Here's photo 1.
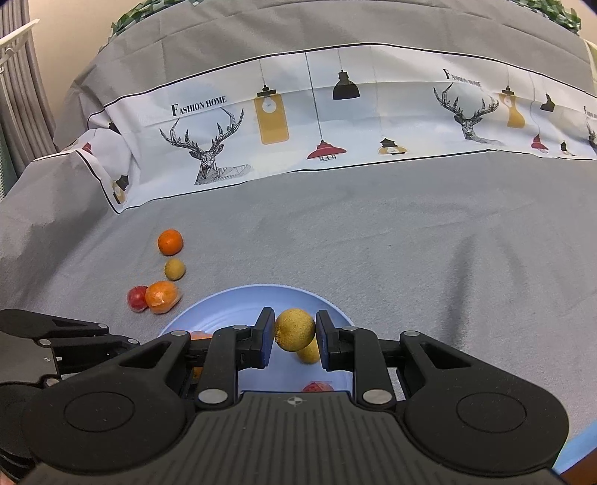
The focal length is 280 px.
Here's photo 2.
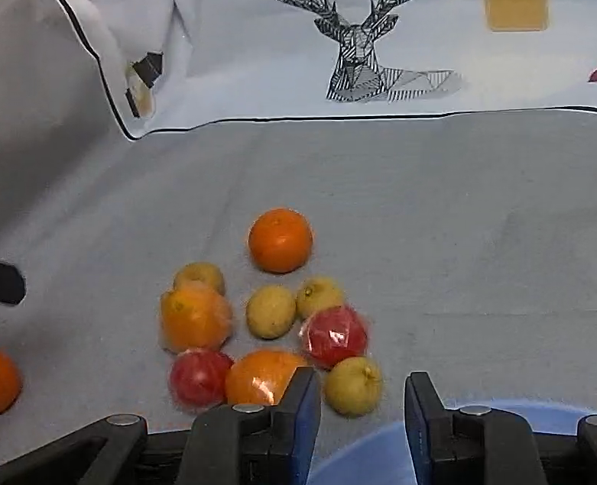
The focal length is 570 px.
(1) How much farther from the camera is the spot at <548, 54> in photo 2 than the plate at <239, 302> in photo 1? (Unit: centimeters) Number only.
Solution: 19.8
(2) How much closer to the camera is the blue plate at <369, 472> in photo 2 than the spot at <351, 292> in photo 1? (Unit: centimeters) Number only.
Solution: 7.2
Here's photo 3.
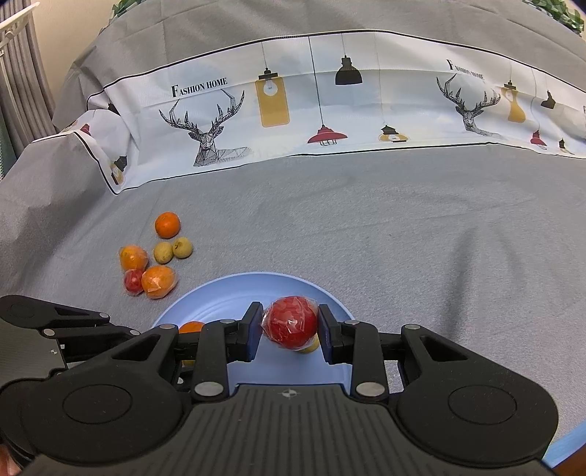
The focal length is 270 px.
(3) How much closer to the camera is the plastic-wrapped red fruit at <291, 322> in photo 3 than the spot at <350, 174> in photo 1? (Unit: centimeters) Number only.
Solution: 34.0
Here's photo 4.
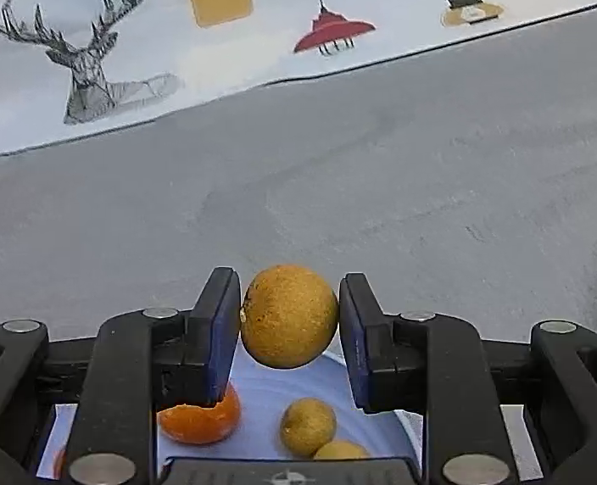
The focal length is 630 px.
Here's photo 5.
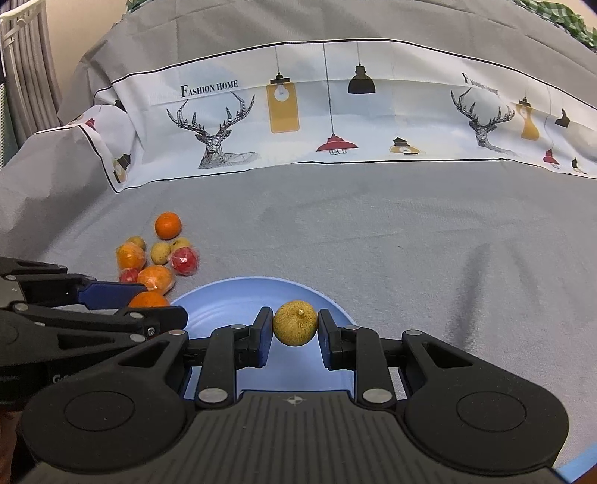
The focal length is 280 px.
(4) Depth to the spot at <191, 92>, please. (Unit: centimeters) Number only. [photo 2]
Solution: 55.8
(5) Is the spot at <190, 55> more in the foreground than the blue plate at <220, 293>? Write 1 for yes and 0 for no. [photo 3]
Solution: 0
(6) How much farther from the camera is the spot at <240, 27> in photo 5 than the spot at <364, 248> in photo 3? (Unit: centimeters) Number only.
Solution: 13.4
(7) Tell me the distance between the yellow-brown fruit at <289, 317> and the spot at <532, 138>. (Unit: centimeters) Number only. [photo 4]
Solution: 33.5
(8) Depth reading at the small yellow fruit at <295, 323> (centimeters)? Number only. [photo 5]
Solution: 13.1
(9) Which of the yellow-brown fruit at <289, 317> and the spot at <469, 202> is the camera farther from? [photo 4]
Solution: spot at <469, 202>
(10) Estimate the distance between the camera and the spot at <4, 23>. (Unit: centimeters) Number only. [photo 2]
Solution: 38.0
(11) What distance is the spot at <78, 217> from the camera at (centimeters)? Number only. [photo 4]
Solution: 46.6
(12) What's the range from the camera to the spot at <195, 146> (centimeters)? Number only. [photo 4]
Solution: 50.5
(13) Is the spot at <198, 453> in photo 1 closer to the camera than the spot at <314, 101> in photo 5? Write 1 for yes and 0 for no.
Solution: 1
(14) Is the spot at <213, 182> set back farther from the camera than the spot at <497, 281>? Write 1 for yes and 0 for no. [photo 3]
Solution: 1
